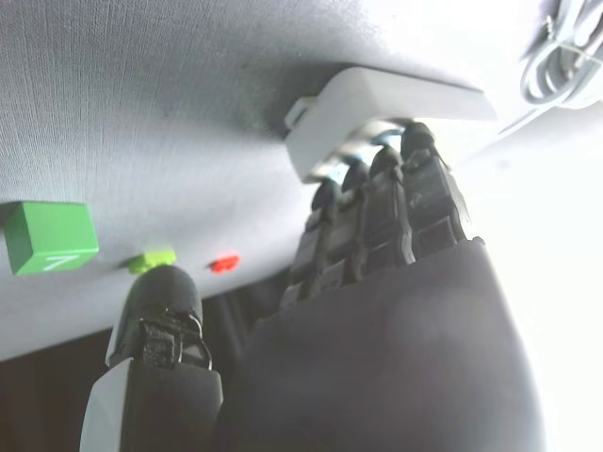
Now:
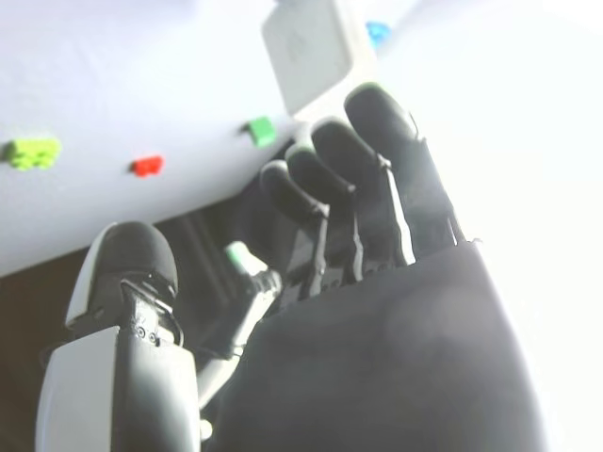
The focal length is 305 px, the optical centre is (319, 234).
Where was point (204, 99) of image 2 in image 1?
[297, 216]
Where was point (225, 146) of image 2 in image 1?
[289, 244]
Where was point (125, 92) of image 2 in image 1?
[246, 217]
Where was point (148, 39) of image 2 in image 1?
[286, 185]
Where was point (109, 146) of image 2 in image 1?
[207, 251]
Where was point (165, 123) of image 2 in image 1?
[258, 234]
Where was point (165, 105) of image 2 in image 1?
[267, 223]
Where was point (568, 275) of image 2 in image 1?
out of view
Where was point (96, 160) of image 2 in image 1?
[190, 262]
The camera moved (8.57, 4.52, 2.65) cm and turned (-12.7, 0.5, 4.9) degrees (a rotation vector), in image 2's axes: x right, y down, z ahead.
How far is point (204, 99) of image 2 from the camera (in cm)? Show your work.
Match in image 1: (297, 216)
Lens distortion: small
With the camera's turn undone = (297, 216) rotated by (12.7, -0.5, -4.9) degrees = (289, 148)
Disparity in x = 289 - 204 = 85 px
Pixels from centre = 289 - 319 = -30 px
Depth = (focal length · move right - pixels from centre · move ahead) / disparity = (305 · 8.57 - (-30) · 2.65) / 85 = (2613.85 - (-79.5)) / 85 = 2693.35 / 85 = 31.7 cm
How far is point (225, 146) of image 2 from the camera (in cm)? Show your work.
Match in image 1: (289, 244)
Lens distortion: small
With the camera's turn undone = (289, 244) rotated by (12.7, -0.5, -4.9) degrees = (284, 178)
Disparity in x = 284 - 225 = 59 px
Pixels from centre = 284 - 319 = -35 px
Depth = (focal length · move right - pixels from centre · move ahead) / disparity = (305 · 8.57 - (-35) · 2.65) / 59 = (2613.85 - (-92.75)) / 59 = 2706.6 / 59 = 45.9 cm
